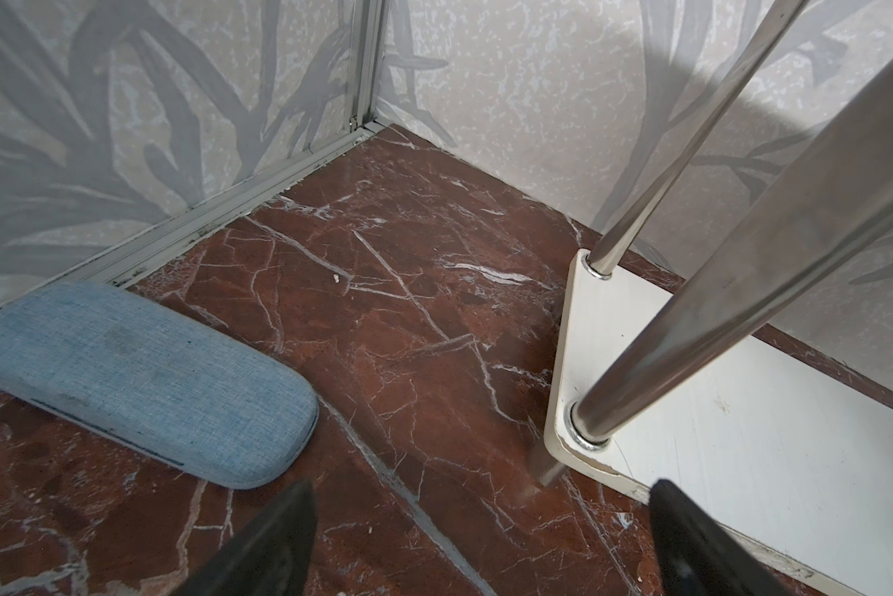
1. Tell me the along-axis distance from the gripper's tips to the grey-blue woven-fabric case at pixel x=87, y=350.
around 9.2 centimeters
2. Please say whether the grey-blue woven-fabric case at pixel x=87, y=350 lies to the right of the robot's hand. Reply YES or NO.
NO
